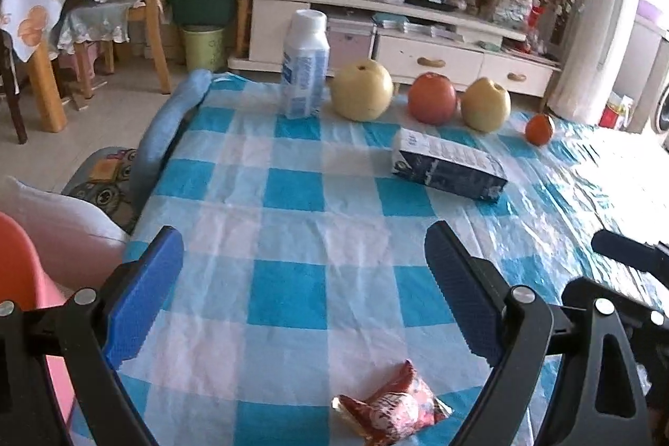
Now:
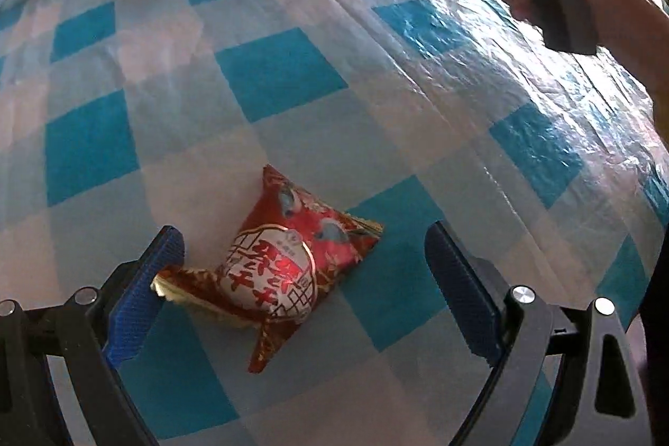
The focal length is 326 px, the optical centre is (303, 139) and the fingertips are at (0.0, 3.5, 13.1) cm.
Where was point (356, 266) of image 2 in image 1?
[430, 426]
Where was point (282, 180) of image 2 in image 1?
[415, 371]
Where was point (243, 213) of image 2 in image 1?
[385, 381]
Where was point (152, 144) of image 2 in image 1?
[339, 316]
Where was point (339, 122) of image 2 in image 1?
[453, 343]
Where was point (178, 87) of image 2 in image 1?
[365, 283]
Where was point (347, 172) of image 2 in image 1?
[446, 374]
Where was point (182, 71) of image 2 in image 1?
[370, 272]
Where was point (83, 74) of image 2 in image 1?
[293, 234]
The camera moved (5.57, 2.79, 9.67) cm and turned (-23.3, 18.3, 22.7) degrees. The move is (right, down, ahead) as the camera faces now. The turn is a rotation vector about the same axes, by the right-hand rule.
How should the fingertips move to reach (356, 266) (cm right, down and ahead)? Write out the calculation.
Same point in image 1: (430, 426)
Lens distortion: too large to triangulate
Depth by eye ≈ 11.6 cm
Right of the camera ≈ 2.0 cm
Down from the camera ≈ 4.8 cm
From the fingertips = (right, down, depth) − fingertips = (2.0, 4.8, 11.6) − (0.0, 3.5, 13.1) = (2.0, 1.3, -1.5) cm
If I closed now, would that point be between the fingertips? maybe
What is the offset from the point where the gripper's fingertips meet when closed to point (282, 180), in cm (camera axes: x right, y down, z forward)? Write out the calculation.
Same point in image 1: (415, 371)
Lens distortion: too large to triangulate
Depth by eye ≈ 12.1 cm
Right of the camera = (x − centre x) × depth ÷ focal length = (282 − 303) × 12.1 ÷ 326 = -0.8 cm
Down from the camera = (y − centre y) × depth ÷ focal length = (180 − 139) × 12.1 ÷ 326 = 1.5 cm
From the fingertips = (right, down, depth) − fingertips = (-0.8, 1.5, 12.1) − (0.0, 3.5, 13.1) = (-0.8, -2.0, -1.0) cm
If I closed now, would that point be between the fingertips? no
